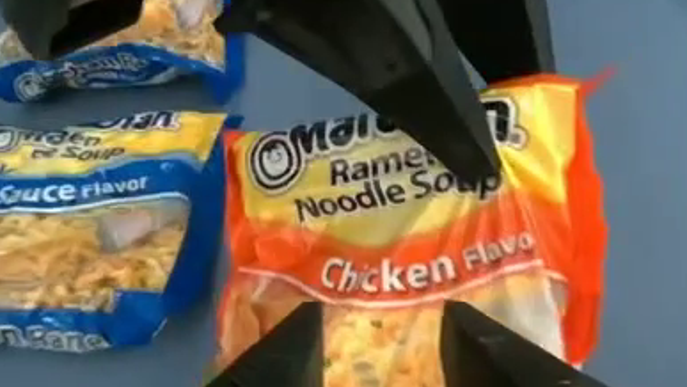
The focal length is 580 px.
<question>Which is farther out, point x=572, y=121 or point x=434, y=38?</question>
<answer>point x=572, y=121</answer>
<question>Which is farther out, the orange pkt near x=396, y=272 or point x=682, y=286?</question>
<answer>point x=682, y=286</answer>
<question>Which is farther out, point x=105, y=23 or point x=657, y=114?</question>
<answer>point x=657, y=114</answer>
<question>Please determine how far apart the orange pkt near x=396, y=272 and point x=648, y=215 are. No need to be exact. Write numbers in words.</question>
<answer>thirteen centimetres</answer>
